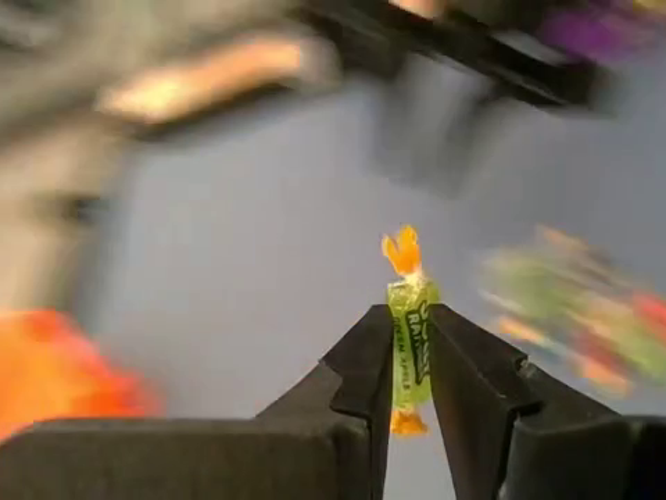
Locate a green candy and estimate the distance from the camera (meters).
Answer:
(407, 338), 0.104 meters

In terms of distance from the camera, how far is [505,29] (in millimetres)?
243

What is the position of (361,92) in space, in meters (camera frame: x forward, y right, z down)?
(0.544, 0.035, -0.191)

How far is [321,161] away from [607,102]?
0.960 ft

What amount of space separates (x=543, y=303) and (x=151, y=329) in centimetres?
37.0

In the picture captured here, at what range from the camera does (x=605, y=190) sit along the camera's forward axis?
35.8 centimetres

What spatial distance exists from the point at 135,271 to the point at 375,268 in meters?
0.285

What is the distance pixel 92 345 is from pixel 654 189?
551 millimetres

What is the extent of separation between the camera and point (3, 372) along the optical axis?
41.4 centimetres

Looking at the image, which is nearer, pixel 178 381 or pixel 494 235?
pixel 494 235

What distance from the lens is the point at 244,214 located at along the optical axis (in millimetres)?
505

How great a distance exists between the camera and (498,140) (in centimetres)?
42.8

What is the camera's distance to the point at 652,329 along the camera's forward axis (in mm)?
284

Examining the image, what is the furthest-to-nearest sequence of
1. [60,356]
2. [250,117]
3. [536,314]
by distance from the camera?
1. [250,117]
2. [60,356]
3. [536,314]

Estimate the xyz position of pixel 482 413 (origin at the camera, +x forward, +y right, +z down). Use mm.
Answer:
(68, 23, 25)

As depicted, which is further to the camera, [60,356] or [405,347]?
[60,356]

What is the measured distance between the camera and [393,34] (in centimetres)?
23.8

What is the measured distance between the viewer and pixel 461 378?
78mm
